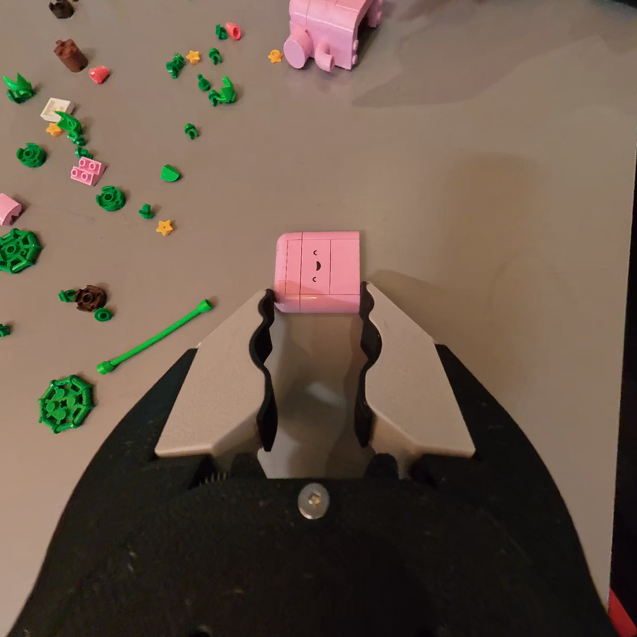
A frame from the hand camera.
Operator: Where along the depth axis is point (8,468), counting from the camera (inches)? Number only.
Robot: 5.6
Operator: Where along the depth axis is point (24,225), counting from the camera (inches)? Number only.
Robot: 6.8
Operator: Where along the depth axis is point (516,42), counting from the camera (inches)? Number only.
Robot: 7.2
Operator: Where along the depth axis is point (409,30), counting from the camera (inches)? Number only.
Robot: 7.5
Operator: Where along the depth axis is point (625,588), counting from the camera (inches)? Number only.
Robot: 4.8
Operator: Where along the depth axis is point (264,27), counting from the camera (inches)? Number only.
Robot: 7.8
